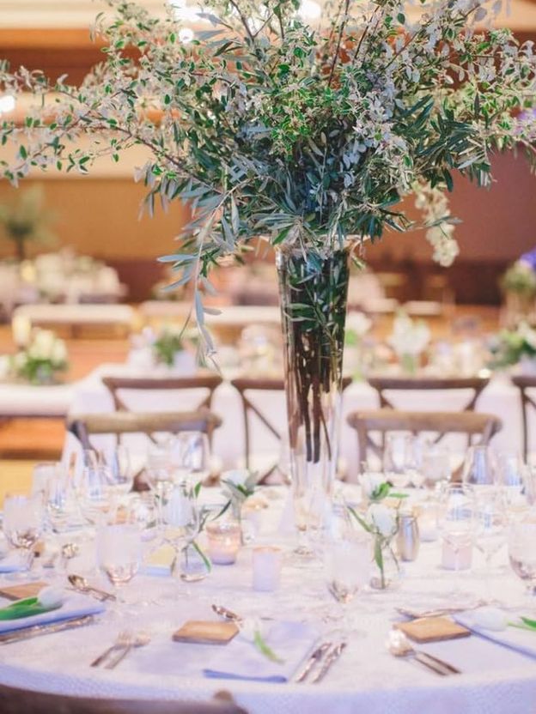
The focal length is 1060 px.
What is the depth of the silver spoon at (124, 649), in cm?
175.3
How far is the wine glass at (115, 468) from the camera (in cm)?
256.6
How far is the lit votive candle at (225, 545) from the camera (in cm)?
228.5
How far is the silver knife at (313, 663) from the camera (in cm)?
168.5
